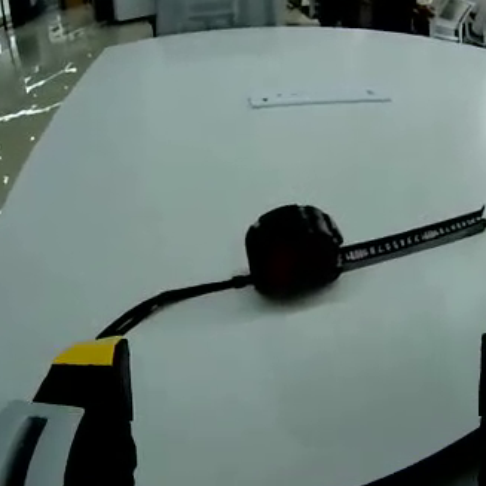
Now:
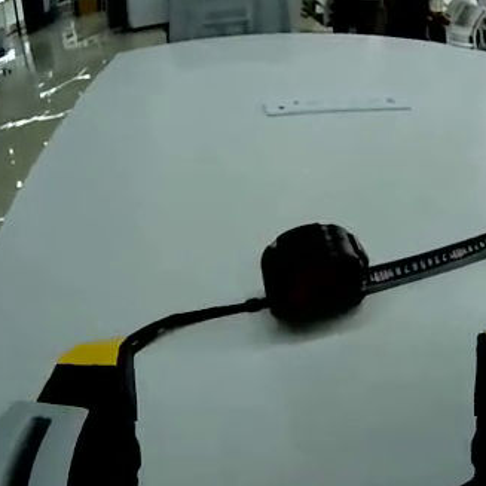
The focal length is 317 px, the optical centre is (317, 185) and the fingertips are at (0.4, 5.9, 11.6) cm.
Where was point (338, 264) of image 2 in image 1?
[314, 242]
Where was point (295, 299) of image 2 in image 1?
[276, 276]
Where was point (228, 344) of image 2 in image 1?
[216, 319]
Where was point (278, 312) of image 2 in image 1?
[262, 288]
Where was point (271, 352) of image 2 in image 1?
[256, 327]
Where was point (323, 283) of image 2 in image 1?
[301, 260]
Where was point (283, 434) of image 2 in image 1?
[268, 402]
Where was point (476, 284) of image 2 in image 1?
[449, 263]
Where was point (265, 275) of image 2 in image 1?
[249, 253]
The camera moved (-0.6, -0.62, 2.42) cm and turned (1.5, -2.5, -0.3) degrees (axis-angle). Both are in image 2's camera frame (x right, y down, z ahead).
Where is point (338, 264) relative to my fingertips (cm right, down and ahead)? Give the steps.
In image 1: (314, 242)
Lens distortion: too large to triangulate
Estimated depth ≈ 23.1 cm
Right of the camera ≈ 1.6 cm
Down from the camera ≈ 5.9 cm
From the fingertips = (right, down, depth) − fingertips = (1.6, 5.9, 23.1) − (0.4, 5.9, 11.6) = (1.2, 0.0, 11.5) cm
Between the fingers? no
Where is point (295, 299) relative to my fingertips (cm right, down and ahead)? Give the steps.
In image 1: (276, 276)
Lens distortion: too large to triangulate
Estimated depth ≈ 24.5 cm
Right of the camera ≈ -1.9 cm
Down from the camera ≈ 9.3 cm
From the fingertips = (right, down, depth) − fingertips = (-1.9, 9.3, 24.5) − (0.4, 5.9, 11.6) = (-2.3, 3.4, 12.9) cm
Between the fingers? no
